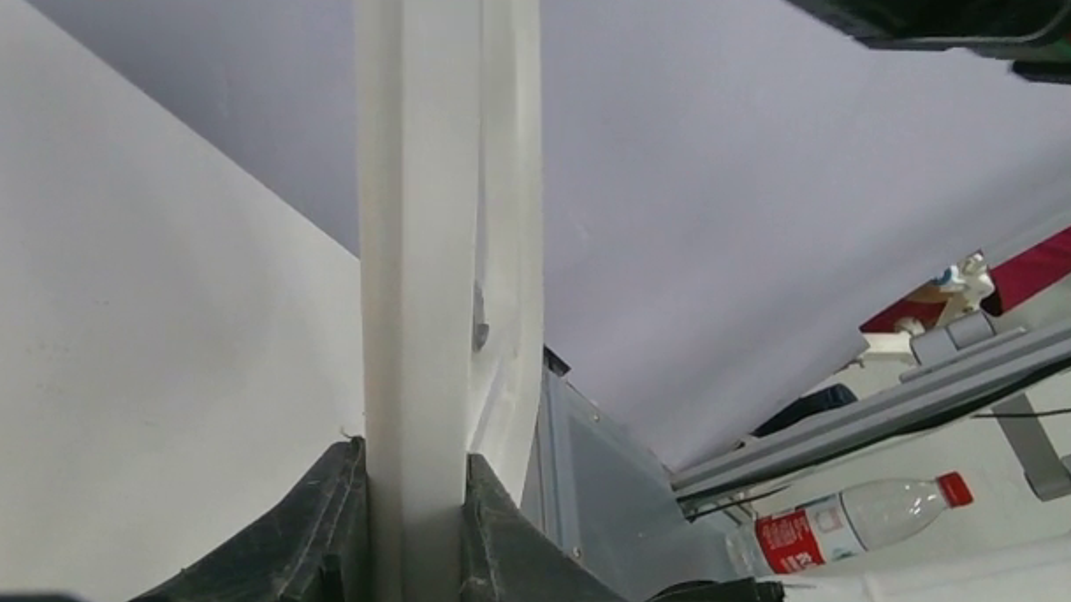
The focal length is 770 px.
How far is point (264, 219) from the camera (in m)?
0.461
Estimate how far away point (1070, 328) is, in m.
0.598
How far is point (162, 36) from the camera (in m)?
0.451
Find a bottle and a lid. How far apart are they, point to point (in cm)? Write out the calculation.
Bottle: pixel (869, 516), depth ≈ 74.4 cm
Lid: pixel (952, 483), depth ≈ 71.6 cm
Offset in the image plane ≈ 7.3 cm
Depth offset = 74.4 - 71.6 = 2.8 cm
Distance = √(offset in the image plane² + depth offset²) = √(7.3² + 2.8²) = 7.8 cm
